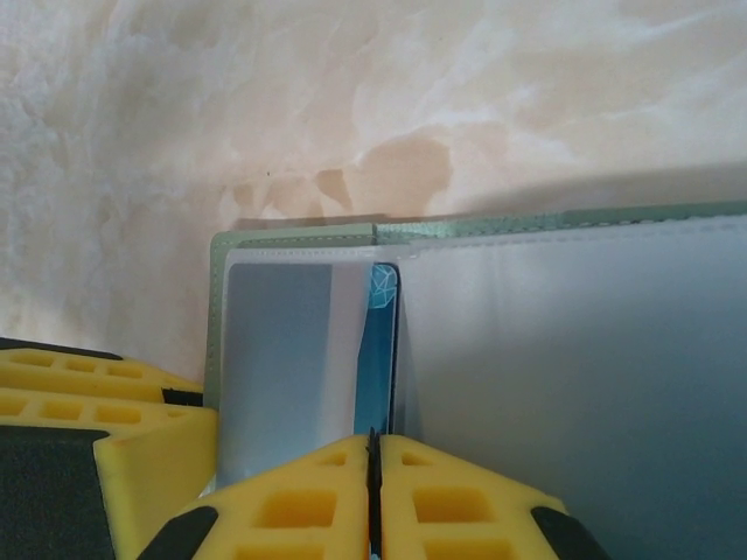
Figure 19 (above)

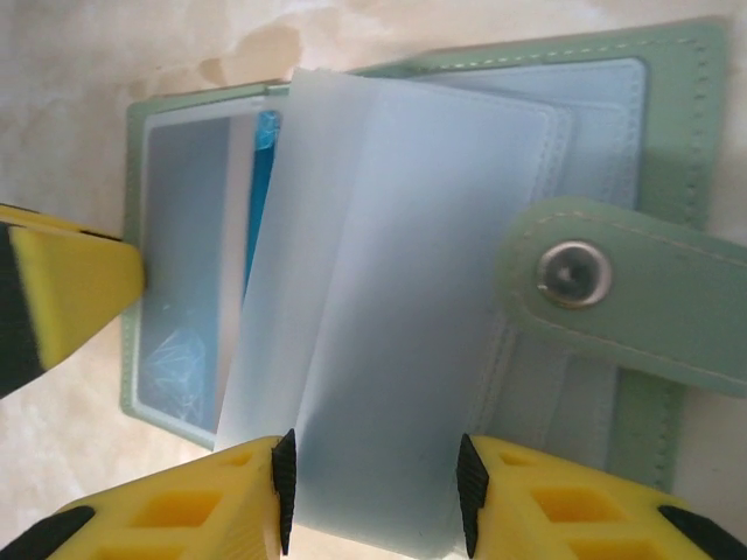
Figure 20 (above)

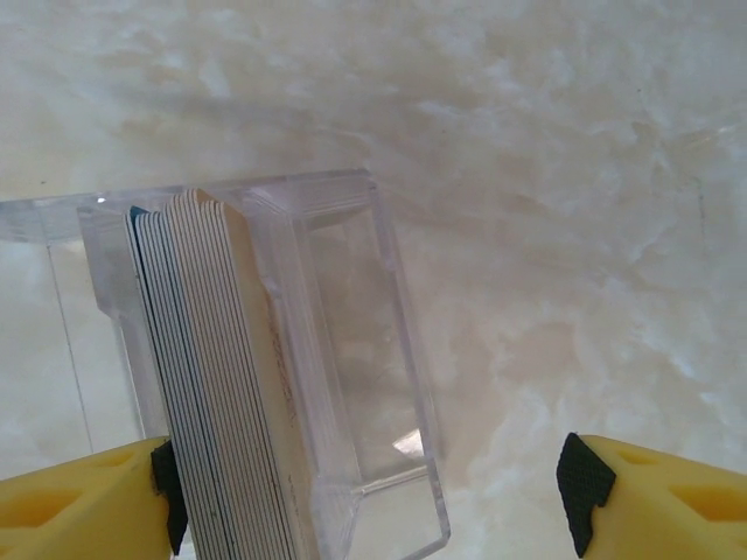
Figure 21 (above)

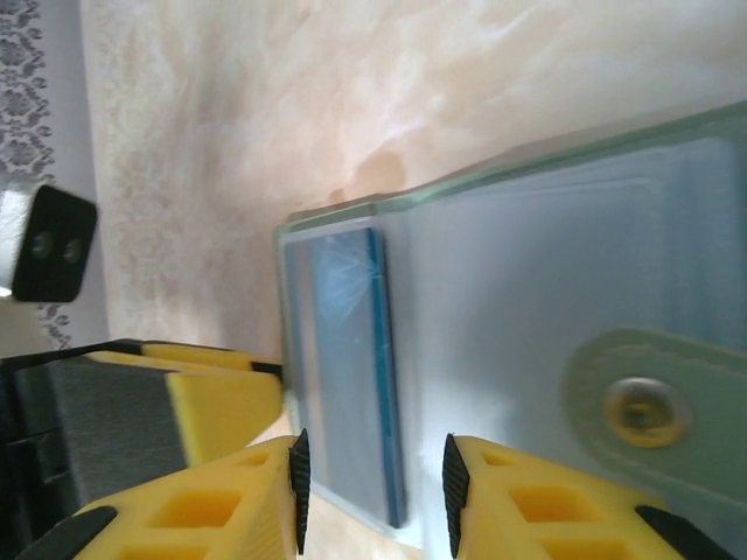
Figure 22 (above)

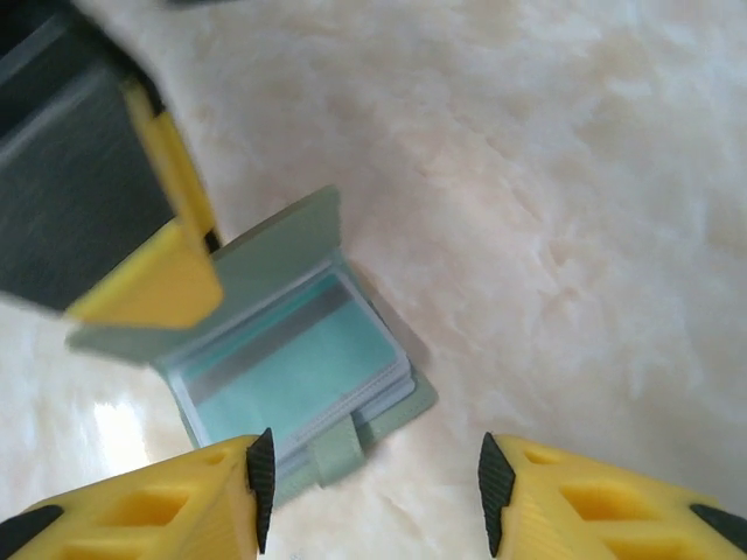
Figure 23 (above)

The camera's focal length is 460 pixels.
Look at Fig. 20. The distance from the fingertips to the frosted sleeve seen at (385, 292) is 3.4 cm.
